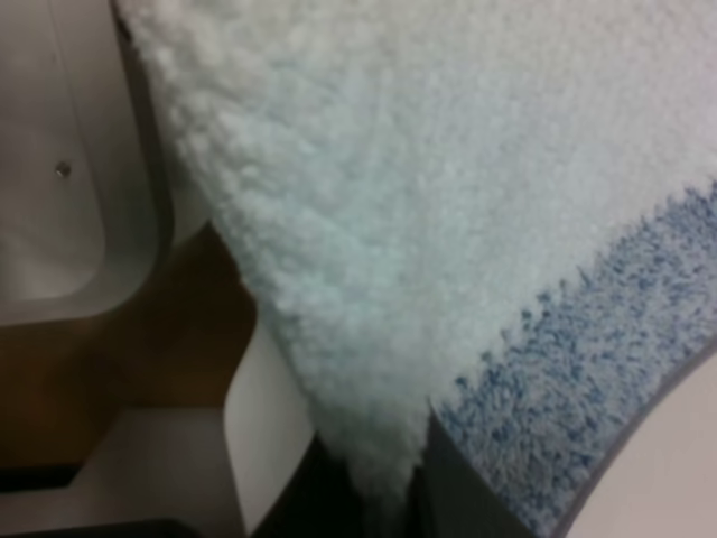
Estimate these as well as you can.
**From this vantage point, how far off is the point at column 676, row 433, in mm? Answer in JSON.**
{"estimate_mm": 263}

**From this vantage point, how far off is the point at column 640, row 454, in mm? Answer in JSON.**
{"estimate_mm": 267}

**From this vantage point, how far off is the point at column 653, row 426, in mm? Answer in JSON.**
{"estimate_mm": 263}

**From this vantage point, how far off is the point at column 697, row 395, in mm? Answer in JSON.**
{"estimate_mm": 258}

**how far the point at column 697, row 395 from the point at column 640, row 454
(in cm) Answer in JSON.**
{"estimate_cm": 3.2}

